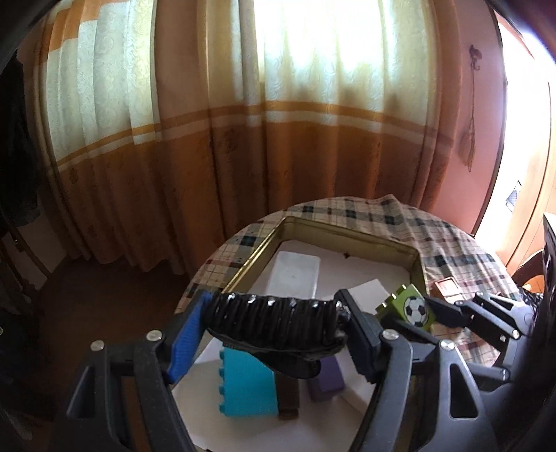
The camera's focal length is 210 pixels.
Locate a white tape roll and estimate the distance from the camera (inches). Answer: not in view
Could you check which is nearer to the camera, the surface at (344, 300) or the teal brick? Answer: surface at (344, 300)
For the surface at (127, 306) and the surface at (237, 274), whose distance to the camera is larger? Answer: surface at (127, 306)
